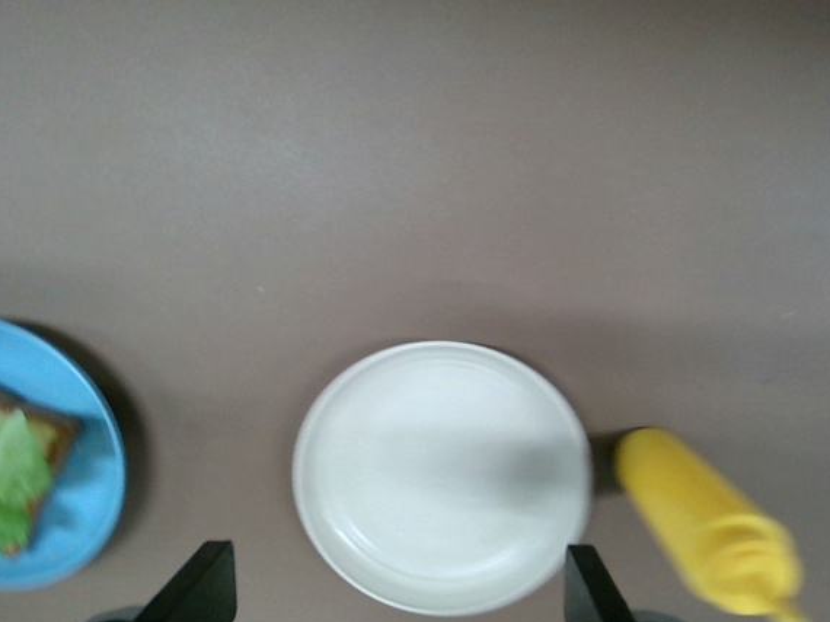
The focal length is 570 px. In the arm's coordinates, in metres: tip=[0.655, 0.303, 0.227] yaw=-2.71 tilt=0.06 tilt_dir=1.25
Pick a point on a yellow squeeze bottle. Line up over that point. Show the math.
Yellow squeeze bottle: pixel (733, 554)
Spot straight below the gripper: (438, 388)
Offset right in the picture ~ 0.141 m
Offset up in the picture ~ -0.050 m
Picture right, in the arm's axes = (cos(yaw), sin(yaw)) = (cos(-2.71), sin(-2.71)) = (-0.908, -0.418)
Picture up, in the arm's axes = (-sin(yaw), cos(yaw)) = (0.418, -0.908)
Move = offset right * picture right + offset up * picture up = 0.141 * (-0.908, -0.418) + (-0.050) * (0.418, -0.908) = (-0.149, -0.014) m
Goal = tip + move = (0.655, 0.303) + (-0.149, -0.014) = (0.506, 0.289) m
Length of the move = sqrt((-0.149)**2 + (-0.014)**2) = 0.150 m
Lined up to begin with (within 0.02 m)? 0.150 >= 0.02, so no
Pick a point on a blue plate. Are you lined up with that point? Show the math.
Blue plate: pixel (21, 363)
Spot straight below the gripper: (438, 388)
Offset right in the picture ~ -0.287 m
Offset up in the picture ~ 0.018 m
Picture right, in the arm's axes = (cos(yaw), sin(yaw)) = (cos(-2.71), sin(-2.71)) = (-0.908, -0.418)
Picture up, in the arm's axes = (-sin(yaw), cos(yaw)) = (0.418, -0.908)
Move = offset right * picture right + offset up * picture up = -0.287 * (-0.908, -0.418) + 0.018 * (0.418, -0.908) = (0.268, 0.104) m
Goal = tip + move = (0.655, 0.303) + (0.268, 0.104) = (0.923, 0.407) m
Length of the move = sqrt(0.268**2 + 0.104**2) = 0.287 m
Lined up (within 0.02 m)? 0.287 >= 0.02, so no
